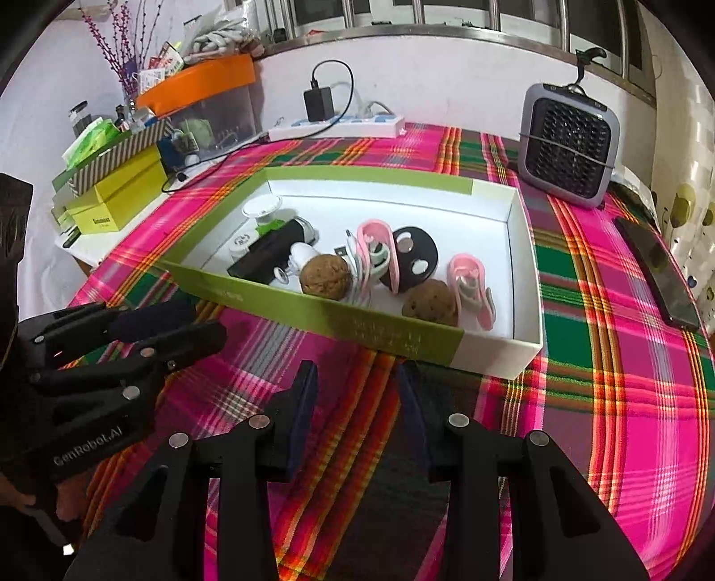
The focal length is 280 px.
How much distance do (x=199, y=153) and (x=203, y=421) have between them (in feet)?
1.822

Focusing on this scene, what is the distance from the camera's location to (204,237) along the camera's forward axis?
0.663 feet

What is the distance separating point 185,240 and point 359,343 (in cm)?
15.9

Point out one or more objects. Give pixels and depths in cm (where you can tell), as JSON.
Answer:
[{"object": "dark phone", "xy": [657, 268]}, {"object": "black disc", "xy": [416, 259], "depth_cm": 15.9}, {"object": "pink clip", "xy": [378, 250], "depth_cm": 15.9}, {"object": "grey fan heater", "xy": [568, 143]}]

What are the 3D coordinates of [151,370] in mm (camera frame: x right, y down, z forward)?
(-84, 29, 88)

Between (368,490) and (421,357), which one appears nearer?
(368,490)

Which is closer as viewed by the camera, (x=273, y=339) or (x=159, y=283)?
(x=273, y=339)

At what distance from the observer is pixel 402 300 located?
163 mm

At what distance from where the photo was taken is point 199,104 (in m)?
0.370

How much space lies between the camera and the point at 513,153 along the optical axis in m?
0.339

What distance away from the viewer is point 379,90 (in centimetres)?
42.9

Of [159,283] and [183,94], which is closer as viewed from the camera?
[159,283]

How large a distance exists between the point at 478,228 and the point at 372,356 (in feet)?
0.464

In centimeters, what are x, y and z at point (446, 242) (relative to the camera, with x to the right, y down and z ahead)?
(6.9, -4.3, 19.7)

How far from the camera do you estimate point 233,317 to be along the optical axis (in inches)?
6.78

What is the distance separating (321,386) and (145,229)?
1.163 ft

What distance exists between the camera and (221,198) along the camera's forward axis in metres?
0.306

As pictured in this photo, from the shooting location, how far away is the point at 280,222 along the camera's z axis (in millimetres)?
212
